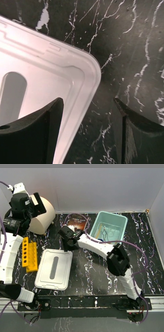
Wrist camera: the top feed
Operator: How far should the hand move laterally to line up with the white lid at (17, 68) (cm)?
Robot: left by 9.7 cm
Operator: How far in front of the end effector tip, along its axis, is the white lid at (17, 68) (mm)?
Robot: 65 mm
